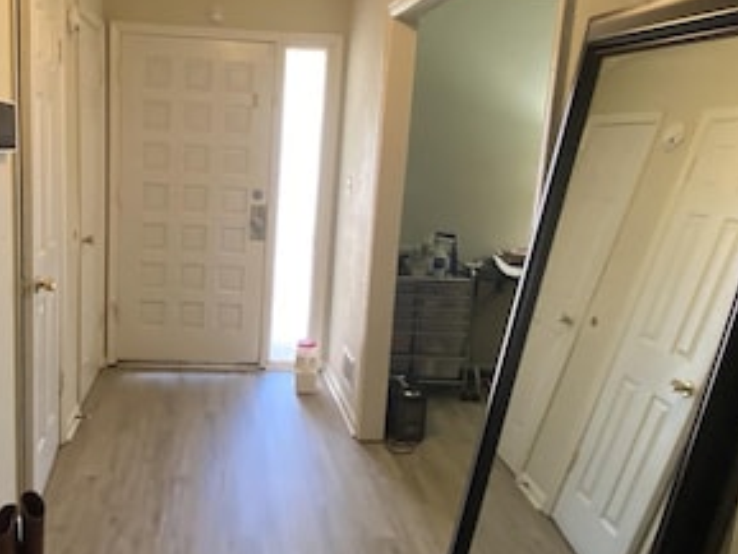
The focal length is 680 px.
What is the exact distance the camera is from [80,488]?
2711 mm

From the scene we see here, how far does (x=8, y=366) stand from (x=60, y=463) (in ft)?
3.13

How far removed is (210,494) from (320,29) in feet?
8.89

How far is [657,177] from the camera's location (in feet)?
4.32

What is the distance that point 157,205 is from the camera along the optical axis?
400 cm

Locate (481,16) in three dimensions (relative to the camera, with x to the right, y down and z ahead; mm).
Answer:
(639, -1591, 4226)

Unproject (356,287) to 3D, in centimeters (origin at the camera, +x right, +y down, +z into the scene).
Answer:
(-10, 5, 360)

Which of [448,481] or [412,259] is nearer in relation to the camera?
[448,481]

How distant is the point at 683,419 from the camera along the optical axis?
115 cm

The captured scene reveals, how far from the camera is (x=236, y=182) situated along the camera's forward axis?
408 cm

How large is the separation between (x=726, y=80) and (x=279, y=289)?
14.0 feet

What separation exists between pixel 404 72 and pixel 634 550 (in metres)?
2.42

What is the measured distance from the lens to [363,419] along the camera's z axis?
3455mm

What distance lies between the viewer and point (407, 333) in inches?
159

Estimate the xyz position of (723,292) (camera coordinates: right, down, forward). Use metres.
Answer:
(0.51, 0.02, 1.11)

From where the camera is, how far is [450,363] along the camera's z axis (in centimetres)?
413

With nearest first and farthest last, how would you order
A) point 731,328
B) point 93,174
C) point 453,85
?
point 731,328 < point 93,174 < point 453,85

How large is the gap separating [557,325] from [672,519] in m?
0.53

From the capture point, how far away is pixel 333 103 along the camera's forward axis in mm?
4104

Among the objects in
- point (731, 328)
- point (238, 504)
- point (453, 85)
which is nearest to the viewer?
point (731, 328)

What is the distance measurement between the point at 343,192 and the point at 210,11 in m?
1.32

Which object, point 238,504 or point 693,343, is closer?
point 693,343
